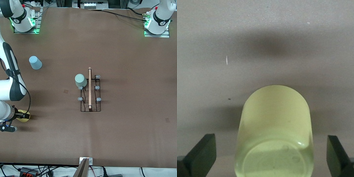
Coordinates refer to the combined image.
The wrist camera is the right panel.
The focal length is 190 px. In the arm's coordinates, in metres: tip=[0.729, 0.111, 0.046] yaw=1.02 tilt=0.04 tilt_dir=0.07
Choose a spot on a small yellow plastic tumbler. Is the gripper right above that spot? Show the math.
Small yellow plastic tumbler: at (275, 140)
Going straight down, the gripper lands at: (273, 139)
Offset right in the picture ≈ 0.003 m
Offset up in the picture ≈ 0.018 m
Picture right, in the arm's axes = (cos(yaw), sin(yaw)) = (cos(1.02), sin(1.02)) = (0.523, 0.852)
Picture up, in the arm's axes = (-sin(yaw), cos(yaw)) = (-0.852, 0.523)
Move = offset right × picture right + offset up × picture up = 0.003 × (0.523, 0.852) + 0.018 × (-0.852, 0.523) = (-0.014, 0.012) m
Goal = tip + move = (0.729, 0.111) + (-0.014, 0.012) = (0.715, 0.123) m
Distance to move = √((-0.014)² + 0.012²) = 0.018 m
Lined up (within 0.02 m)? 0.018 < 0.02, so yes
